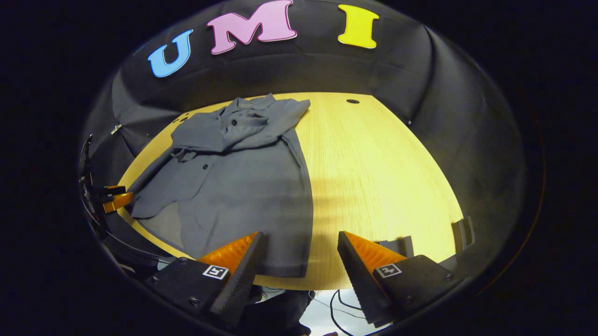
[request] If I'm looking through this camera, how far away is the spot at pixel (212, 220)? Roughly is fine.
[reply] 21 cm
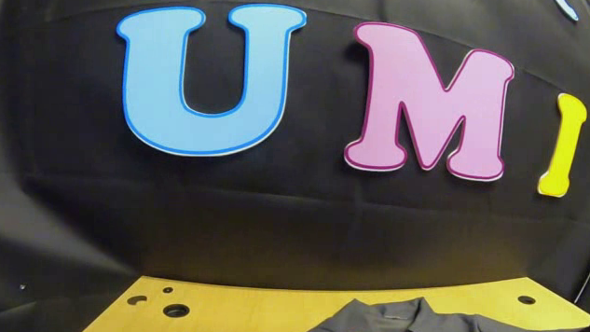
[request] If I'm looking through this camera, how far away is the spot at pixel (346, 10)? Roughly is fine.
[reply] 48 cm
